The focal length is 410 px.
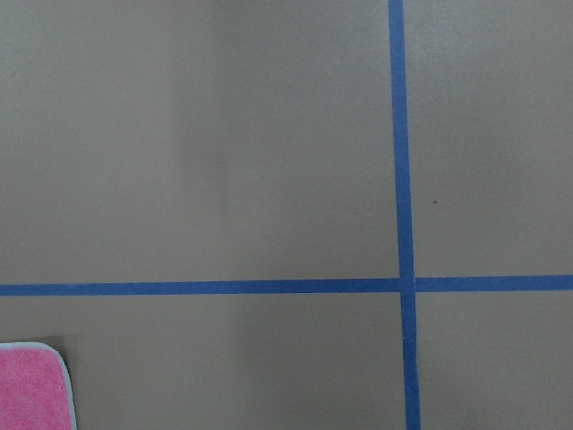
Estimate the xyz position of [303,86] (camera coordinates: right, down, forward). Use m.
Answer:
(0.012, -0.094, 0.306)

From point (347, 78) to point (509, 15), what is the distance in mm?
114

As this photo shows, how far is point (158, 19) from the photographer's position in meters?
0.329

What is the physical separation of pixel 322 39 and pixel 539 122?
0.159m

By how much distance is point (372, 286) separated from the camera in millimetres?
296

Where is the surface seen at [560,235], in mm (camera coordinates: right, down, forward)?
(180, 14, 272)

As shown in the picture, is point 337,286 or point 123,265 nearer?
point 337,286

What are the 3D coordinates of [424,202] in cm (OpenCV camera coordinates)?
(9.7, -0.7, 28.9)

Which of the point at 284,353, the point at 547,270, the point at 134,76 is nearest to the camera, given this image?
the point at 547,270

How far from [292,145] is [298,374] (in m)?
0.171

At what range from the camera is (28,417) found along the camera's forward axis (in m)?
0.352

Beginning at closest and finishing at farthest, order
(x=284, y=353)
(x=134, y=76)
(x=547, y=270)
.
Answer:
(x=547, y=270) < (x=284, y=353) < (x=134, y=76)

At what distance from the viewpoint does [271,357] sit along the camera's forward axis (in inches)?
12.25

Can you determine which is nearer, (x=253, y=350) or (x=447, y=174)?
(x=447, y=174)

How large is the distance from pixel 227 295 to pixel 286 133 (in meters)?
0.131

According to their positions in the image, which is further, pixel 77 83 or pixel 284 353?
pixel 77 83

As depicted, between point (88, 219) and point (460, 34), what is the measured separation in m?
0.318

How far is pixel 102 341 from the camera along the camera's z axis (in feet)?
1.113

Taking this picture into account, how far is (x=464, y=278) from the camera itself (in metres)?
0.284

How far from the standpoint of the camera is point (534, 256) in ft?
0.902

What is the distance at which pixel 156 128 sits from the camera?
0.330m

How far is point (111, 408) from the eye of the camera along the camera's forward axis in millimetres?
338

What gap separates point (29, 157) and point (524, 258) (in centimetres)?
39.6
